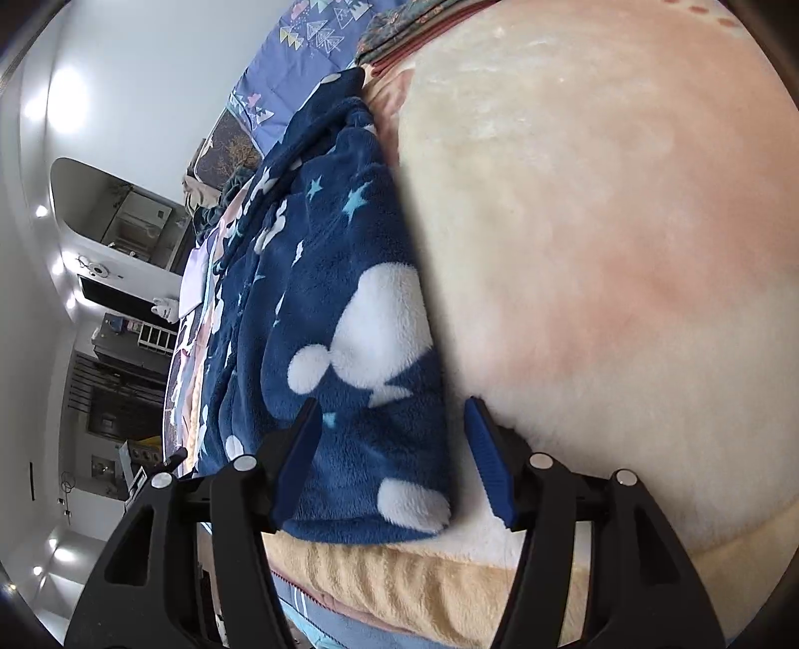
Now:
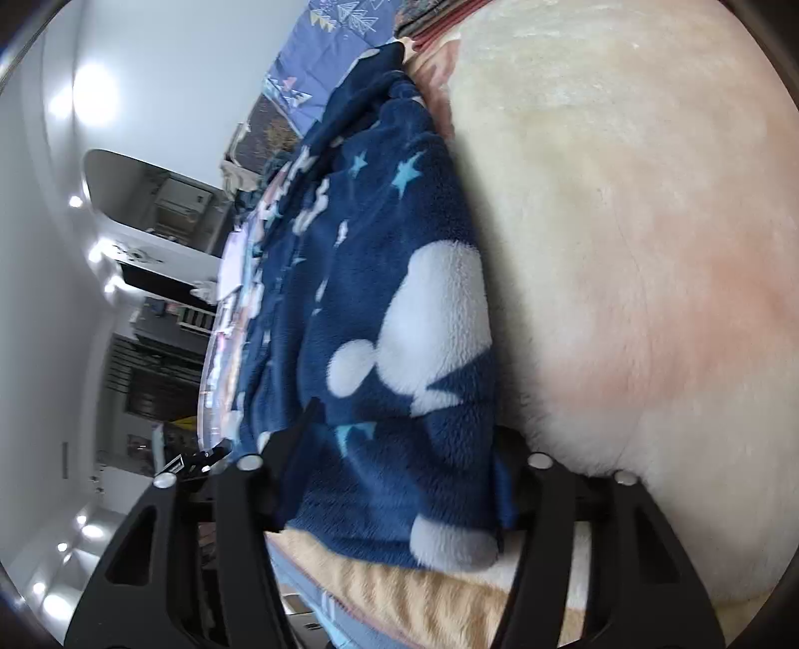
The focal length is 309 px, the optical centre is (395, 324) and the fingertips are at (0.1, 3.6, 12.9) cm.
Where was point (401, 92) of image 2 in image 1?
[356, 120]
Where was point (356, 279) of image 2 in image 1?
[310, 293]
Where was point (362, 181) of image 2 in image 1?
[317, 205]
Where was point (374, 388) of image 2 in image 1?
[333, 384]
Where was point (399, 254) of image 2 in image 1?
[348, 273]
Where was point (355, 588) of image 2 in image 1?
[322, 572]
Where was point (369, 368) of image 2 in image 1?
[325, 367]
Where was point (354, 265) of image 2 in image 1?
[309, 281]
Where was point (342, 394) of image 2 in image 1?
[302, 391]
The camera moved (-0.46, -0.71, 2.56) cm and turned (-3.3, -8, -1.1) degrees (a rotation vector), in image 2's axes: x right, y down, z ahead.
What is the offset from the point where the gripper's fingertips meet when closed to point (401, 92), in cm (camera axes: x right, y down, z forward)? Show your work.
Match in image 1: (356, 120)
Lens distortion: too large to triangulate
Depth by eye ≈ 21.3 cm
Right of the camera ≈ 0.5 cm
Down from the camera ≈ -20.2 cm
Offset = (right, down, depth) − fingertips = (0.5, -20.2, 21.3) − (0.1, 3.6, 12.9) = (0.4, -23.8, 8.4) cm
Between the fingers? no
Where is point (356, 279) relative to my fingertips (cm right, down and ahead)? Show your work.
Match in image 1: (310, 293)
Lens distortion: small
Corrected for the turn = (310, 293) rotated by (3.3, 8, 1.1) degrees = (355, 275)
Parallax in y = 275 − 279 = -4 px, too small to triangulate
Depth by eye ≈ 15.8 cm
Right of the camera = (x − centre x) × depth ÷ focal length = (356 − 395) × 15.8 ÷ 309 = -2.0 cm
Down from the camera = (y − centre y) × depth ÷ focal length = (279 − 324) × 15.8 ÷ 309 = -2.3 cm
Offset = (right, down, depth) − fingertips = (-2.0, -2.3, 15.8) − (0.1, 3.6, 12.9) = (-2.1, -5.9, 2.9) cm
Between the fingers? no
